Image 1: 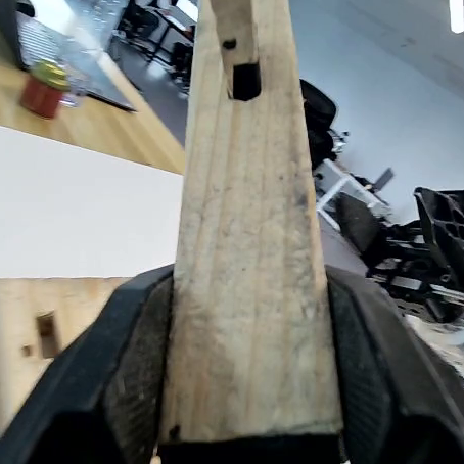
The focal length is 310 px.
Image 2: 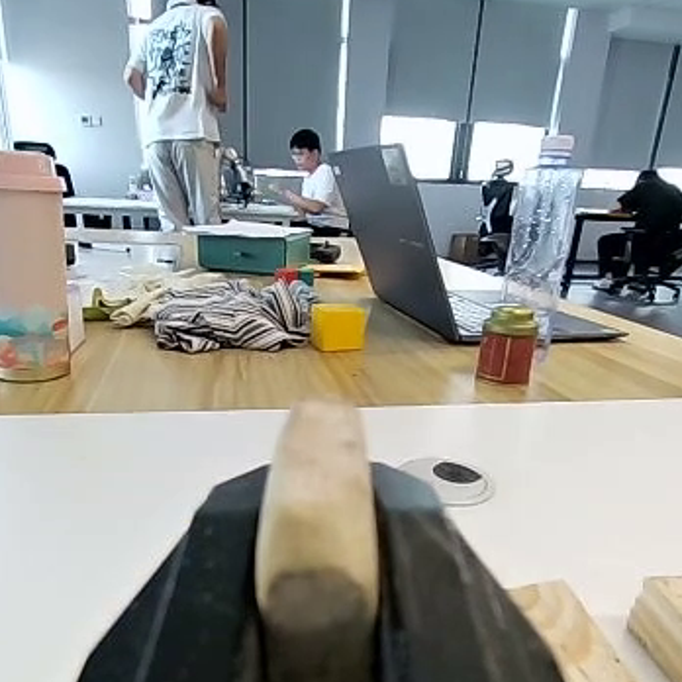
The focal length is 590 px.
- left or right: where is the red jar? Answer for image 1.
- left
